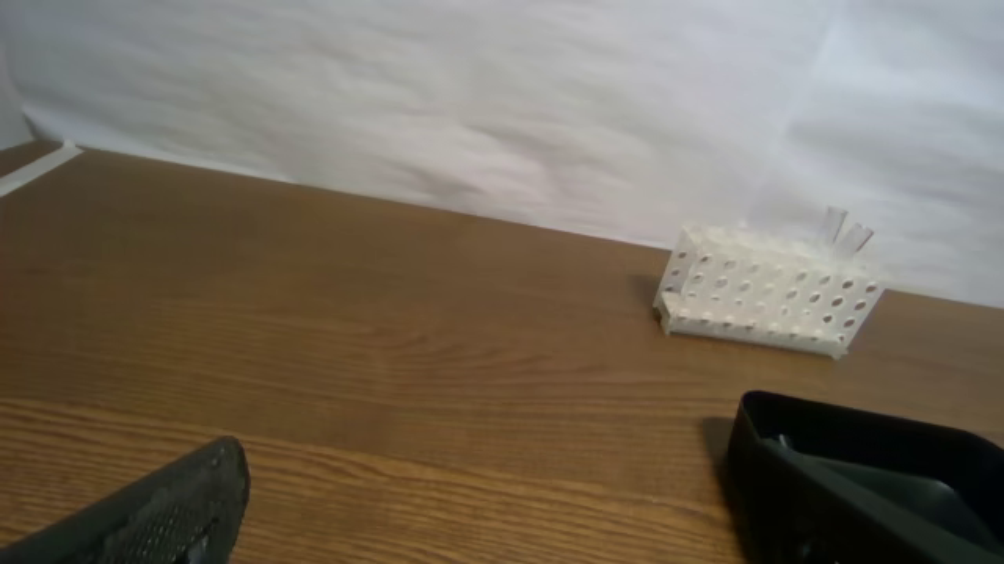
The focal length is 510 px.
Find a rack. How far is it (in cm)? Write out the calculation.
Position in the image: (766, 289)
Opposite edges: (663, 276), (872, 305)
Span in pixels = √((872 - 663)² + (305 - 276)²) = 211 px
Actual span ≈ 18.9 cm
Depth = focal length · actual span / span in pixels = 510 · 18.9 / 211 = 45.7 cm
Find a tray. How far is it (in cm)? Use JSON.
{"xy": [879, 431], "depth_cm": 34.8}
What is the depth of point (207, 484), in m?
0.086
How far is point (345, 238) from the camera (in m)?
0.538
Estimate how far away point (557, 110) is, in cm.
57.5
